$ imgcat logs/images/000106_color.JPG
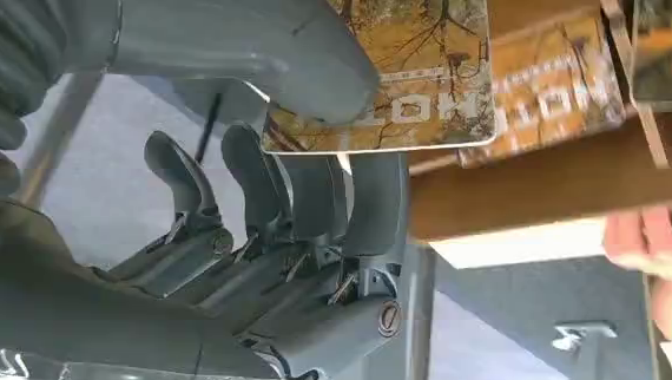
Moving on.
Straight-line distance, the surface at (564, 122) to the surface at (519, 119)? approx 1.2 centimetres
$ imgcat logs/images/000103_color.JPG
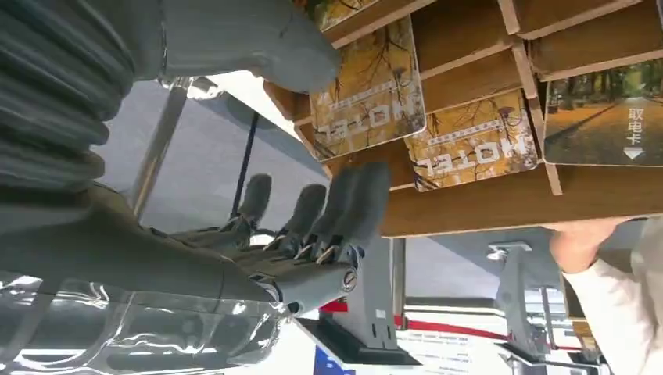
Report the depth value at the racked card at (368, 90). The depth is 13.8 centimetres.
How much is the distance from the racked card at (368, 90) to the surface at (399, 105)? roughly 1.6 centimetres
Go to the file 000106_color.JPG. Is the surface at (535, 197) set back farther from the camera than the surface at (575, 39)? Yes.
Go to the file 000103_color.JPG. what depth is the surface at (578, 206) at Somewhere near 14.2 centimetres.
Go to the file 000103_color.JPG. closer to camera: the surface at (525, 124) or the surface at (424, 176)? The nearer one is the surface at (525, 124).
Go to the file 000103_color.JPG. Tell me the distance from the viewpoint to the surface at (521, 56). That's 11.2 centimetres.
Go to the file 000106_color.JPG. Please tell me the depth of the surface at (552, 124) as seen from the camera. 13.7 centimetres from the camera.
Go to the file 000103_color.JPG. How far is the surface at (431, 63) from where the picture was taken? I'd estimate 12.5 centimetres.
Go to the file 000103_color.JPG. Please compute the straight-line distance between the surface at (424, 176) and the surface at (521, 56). That's roughly 6.5 centimetres.
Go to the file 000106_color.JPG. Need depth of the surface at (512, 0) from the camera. About 14.0 centimetres.
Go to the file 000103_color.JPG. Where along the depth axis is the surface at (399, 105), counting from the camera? 13.0 centimetres.
